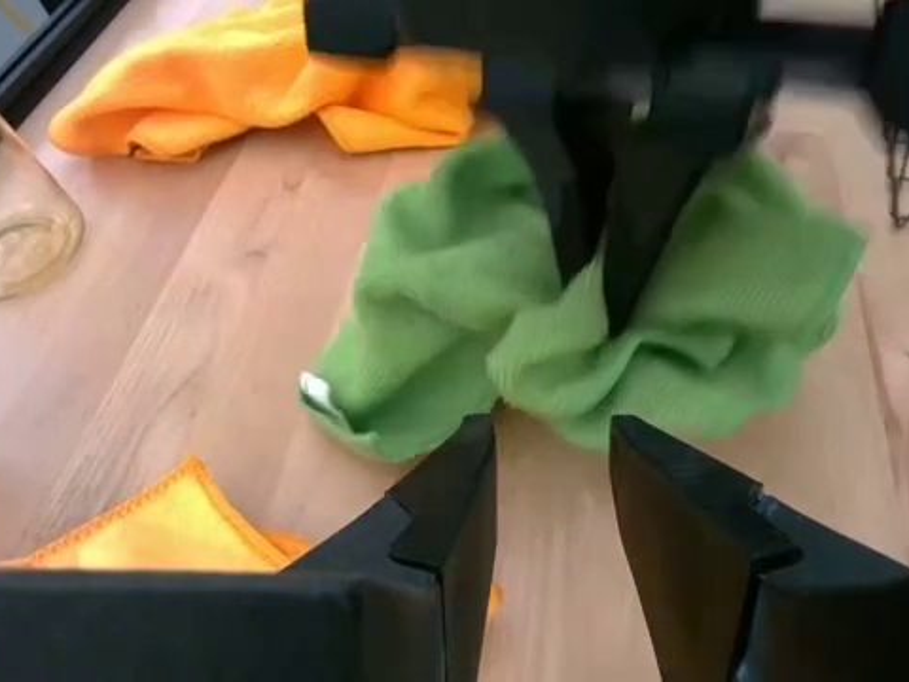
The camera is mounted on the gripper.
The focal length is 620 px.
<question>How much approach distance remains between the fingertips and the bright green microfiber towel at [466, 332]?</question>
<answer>The bright green microfiber towel at [466, 332] is 9.7 cm ahead.</answer>
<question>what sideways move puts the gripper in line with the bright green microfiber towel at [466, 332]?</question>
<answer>Looks like 2.0 cm to the left.</answer>
